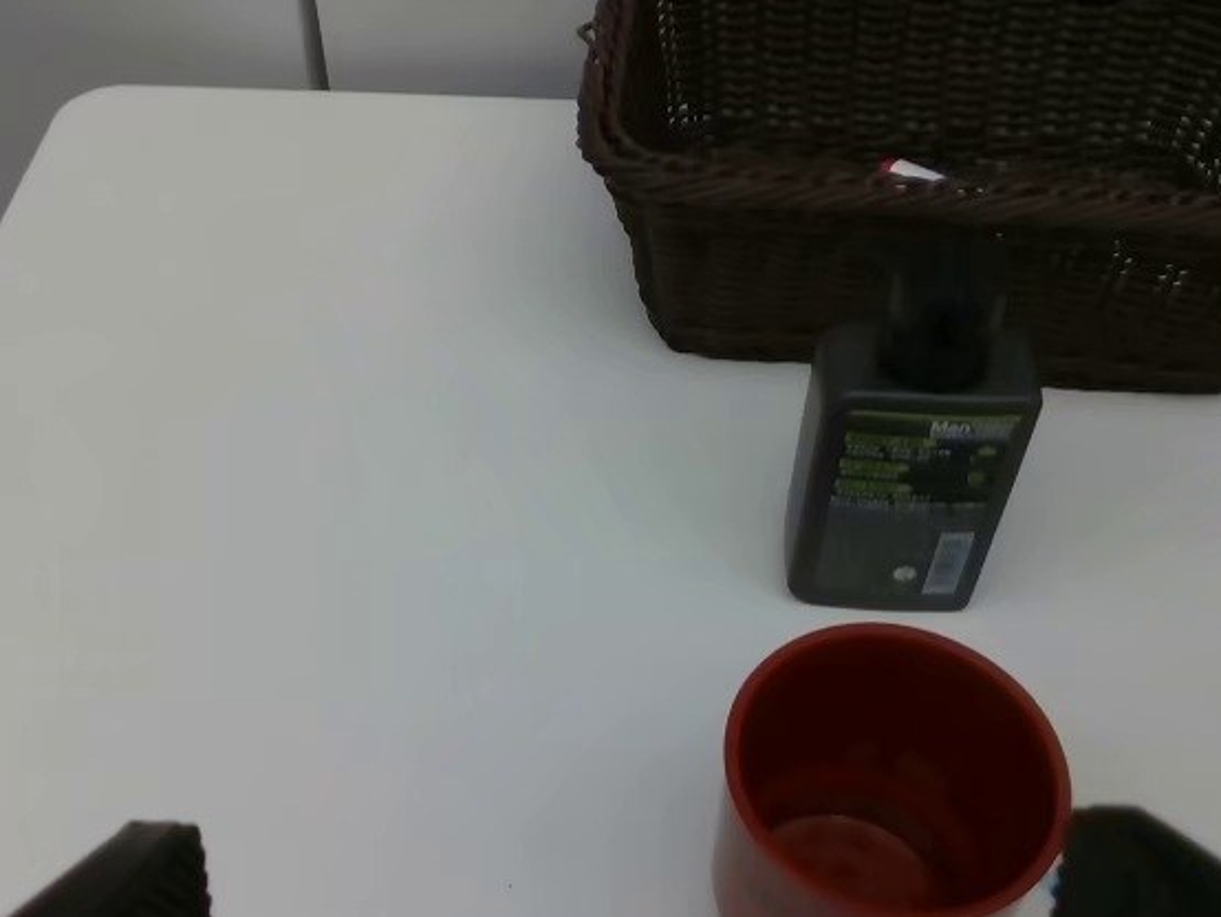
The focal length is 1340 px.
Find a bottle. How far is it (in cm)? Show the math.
Location: (922, 402)
Edge pixels: (807, 407), (1024, 448)
Size in pixels = √((1024 − 807)² + (448 − 407)²) = 221 px
Physical size ≈ 6.6 cm
Distance from the camera = focal length × physical size / size in pixels = 1340 × 6.6 / 221 = 40.0 cm
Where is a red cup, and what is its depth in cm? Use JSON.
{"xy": [898, 805], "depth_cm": 40.4}
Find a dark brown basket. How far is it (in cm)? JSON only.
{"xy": [1103, 133], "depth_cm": 62.5}
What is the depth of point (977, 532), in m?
0.44
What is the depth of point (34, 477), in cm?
50.8
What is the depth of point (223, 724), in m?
0.44
